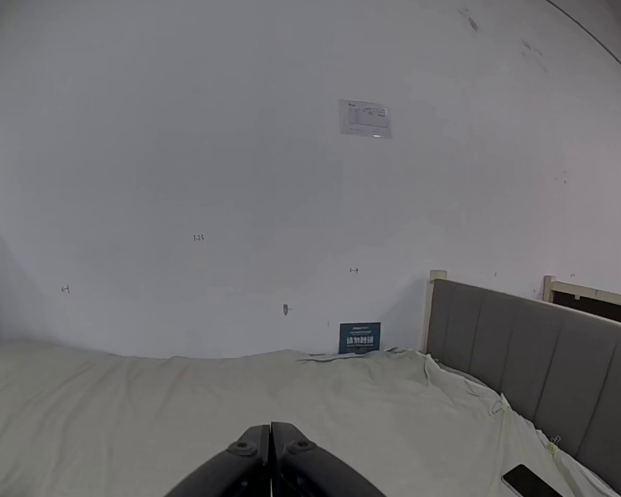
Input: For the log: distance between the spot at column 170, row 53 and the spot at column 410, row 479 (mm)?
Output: Going straight from the spot at column 170, row 53 to the spot at column 410, row 479 covers 1664 mm.
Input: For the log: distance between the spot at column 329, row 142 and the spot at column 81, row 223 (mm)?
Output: Going straight from the spot at column 329, row 142 to the spot at column 81, row 223 covers 1098 mm.
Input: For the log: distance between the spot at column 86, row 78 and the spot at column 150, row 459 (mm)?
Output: Going straight from the spot at column 86, row 78 to the spot at column 150, row 459 covers 1564 mm.
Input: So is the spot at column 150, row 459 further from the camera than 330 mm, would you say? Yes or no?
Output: Yes
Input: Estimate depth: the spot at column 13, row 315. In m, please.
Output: The camera sees the spot at column 13, row 315 at a depth of 0.952 m.
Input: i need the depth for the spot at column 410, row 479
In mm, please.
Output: The depth of the spot at column 410, row 479 is 418 mm.
